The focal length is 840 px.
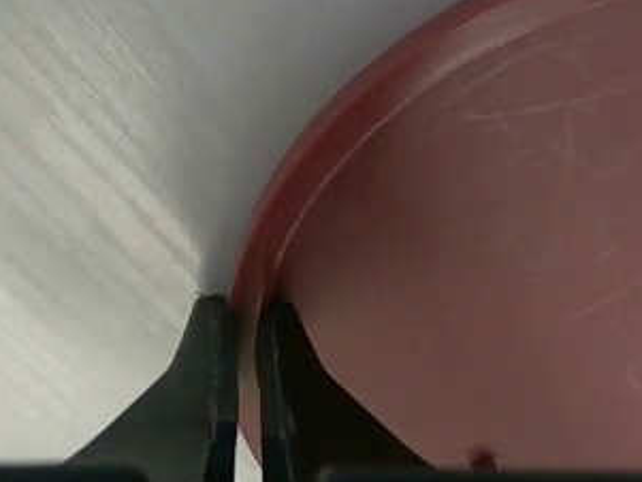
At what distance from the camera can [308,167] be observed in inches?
4.97

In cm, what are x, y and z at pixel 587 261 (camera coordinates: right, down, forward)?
(4.4, 0.3, 14.3)

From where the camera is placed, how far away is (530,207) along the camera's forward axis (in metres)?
0.136

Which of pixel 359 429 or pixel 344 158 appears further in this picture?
pixel 344 158

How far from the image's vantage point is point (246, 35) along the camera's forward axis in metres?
0.122

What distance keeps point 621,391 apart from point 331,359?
0.184 ft

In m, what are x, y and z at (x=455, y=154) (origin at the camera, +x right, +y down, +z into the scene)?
(0.020, -0.013, 0.129)

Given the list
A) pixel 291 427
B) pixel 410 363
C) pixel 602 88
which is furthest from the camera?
pixel 410 363

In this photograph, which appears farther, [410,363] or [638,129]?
[410,363]

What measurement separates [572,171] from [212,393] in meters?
0.068

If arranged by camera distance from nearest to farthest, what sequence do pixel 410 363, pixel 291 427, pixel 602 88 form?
pixel 291 427
pixel 602 88
pixel 410 363

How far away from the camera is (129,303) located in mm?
150

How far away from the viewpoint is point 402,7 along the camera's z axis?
12.0 centimetres

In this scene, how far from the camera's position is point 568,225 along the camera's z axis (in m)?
0.139

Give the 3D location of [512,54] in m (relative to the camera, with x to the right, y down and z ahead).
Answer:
(0.027, -0.027, 0.120)

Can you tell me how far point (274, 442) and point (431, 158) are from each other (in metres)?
0.059

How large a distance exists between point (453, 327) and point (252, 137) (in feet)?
0.163

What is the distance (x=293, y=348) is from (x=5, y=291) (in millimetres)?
61

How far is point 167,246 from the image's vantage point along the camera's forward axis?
0.143 meters

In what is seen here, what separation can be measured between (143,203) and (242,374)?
4.3cm

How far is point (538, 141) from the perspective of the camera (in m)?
0.129

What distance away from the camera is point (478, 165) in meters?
0.131
